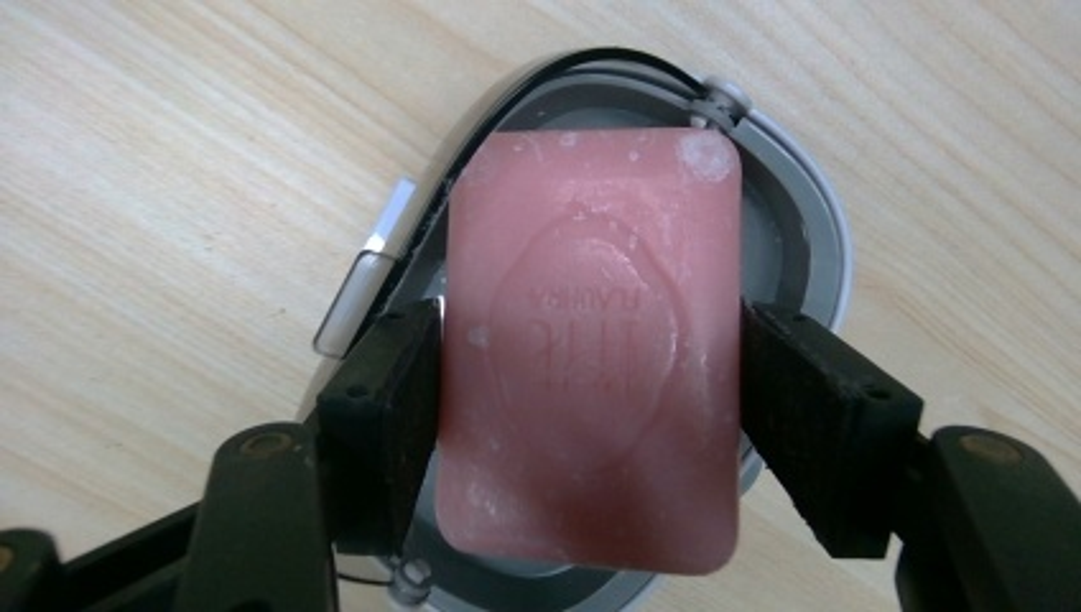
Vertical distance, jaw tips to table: 2 in
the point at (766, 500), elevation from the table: 0 in
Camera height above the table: 6 in
